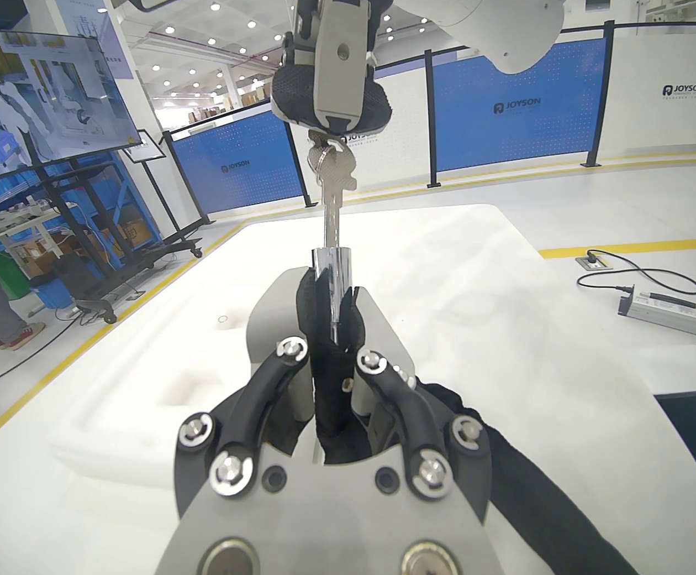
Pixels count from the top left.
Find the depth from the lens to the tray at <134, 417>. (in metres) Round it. It's roughly 0.19 metres from the lens.
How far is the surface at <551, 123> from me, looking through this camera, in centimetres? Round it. 236 centimetres or so.
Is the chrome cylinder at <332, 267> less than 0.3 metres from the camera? Yep
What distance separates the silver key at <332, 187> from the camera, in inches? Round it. Depth: 5 inches.
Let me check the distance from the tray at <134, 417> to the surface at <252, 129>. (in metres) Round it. My estimate is 3.37 metres.
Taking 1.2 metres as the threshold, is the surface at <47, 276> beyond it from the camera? Yep
